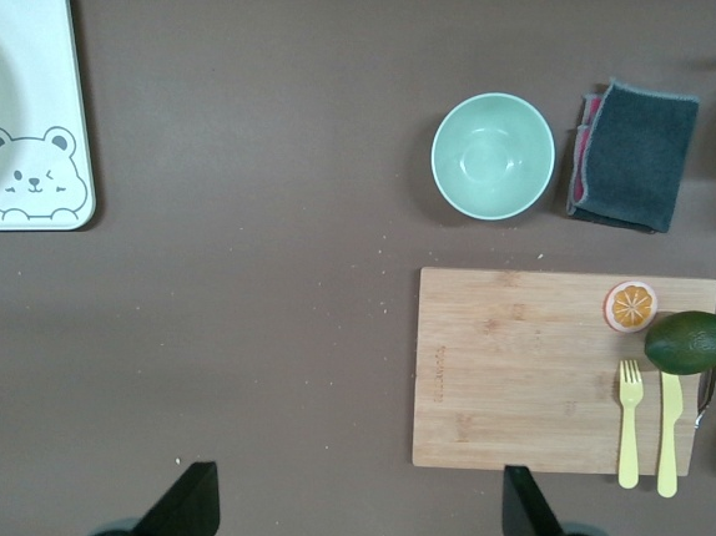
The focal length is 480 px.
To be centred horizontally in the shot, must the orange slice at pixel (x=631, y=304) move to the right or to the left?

left

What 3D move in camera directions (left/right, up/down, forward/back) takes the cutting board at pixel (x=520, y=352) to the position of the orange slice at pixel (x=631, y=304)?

right by 5 inches, up by 2 inches, back by 1 inch

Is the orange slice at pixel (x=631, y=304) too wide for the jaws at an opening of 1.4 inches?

yes

